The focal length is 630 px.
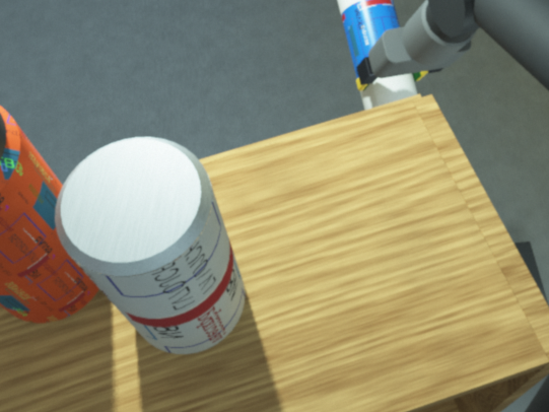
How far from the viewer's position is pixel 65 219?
0.841 feet

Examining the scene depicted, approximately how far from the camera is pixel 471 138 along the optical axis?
2057mm

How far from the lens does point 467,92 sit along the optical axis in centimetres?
214.7

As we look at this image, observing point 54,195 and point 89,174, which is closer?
point 89,174

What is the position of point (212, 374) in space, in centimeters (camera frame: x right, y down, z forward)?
(-3.4, 9.3, 34.4)

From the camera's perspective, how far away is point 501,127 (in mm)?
2068

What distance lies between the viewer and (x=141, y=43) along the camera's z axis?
2374mm

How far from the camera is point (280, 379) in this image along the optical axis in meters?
0.339

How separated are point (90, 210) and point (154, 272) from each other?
0.125 feet

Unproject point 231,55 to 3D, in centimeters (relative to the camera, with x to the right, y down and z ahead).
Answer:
(-15.6, -55.3, 231.0)

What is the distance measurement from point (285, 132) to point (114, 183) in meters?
1.882

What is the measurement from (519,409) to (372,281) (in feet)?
2.478

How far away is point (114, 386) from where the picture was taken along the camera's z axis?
345 mm

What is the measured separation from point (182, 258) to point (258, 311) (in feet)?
0.387

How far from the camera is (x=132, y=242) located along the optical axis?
0.817ft

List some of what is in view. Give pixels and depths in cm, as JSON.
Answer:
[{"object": "can", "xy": [153, 242], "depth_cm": 24.8}]
